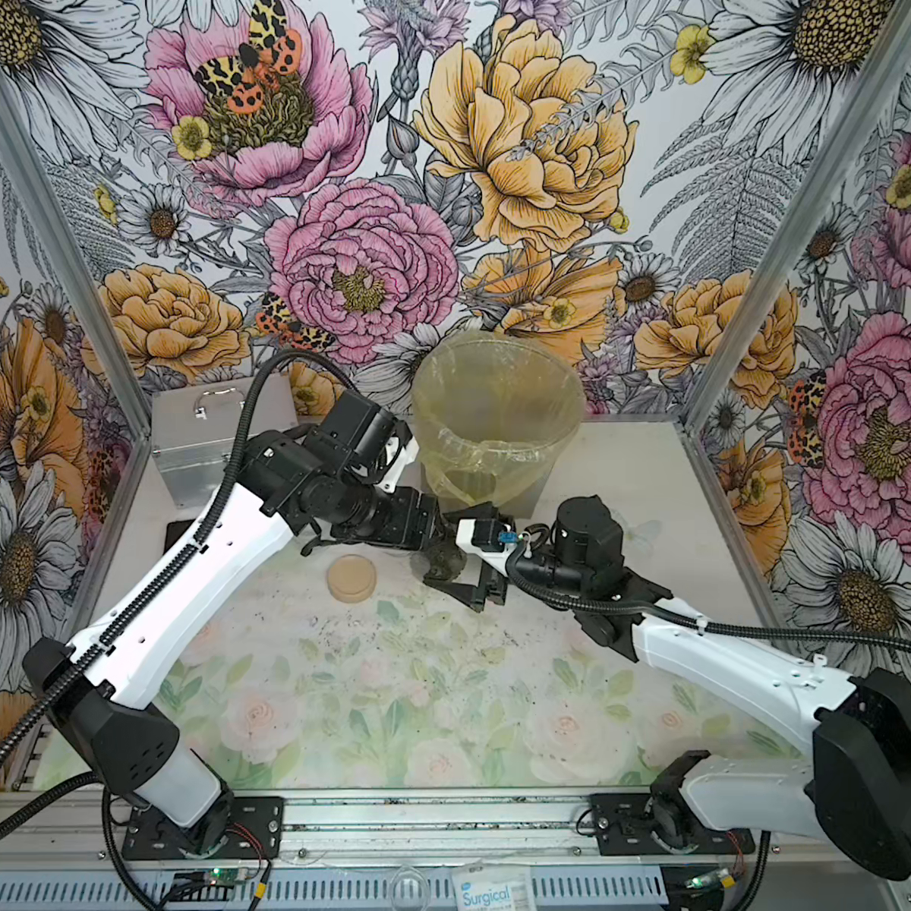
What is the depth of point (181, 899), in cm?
73.4
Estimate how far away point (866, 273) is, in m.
0.821
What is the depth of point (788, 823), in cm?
52.6
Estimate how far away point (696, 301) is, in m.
1.063
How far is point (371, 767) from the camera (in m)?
0.808
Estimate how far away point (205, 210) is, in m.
0.931
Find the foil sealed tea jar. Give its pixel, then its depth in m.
(443, 565), 0.755 m
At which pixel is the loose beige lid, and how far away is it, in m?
(351, 578), 0.996 m
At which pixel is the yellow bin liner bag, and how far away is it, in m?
(496, 409), 1.023 m
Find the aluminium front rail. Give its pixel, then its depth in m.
(64, 828), 0.770 m
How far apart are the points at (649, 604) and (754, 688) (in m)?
0.129
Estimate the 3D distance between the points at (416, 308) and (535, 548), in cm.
55.9
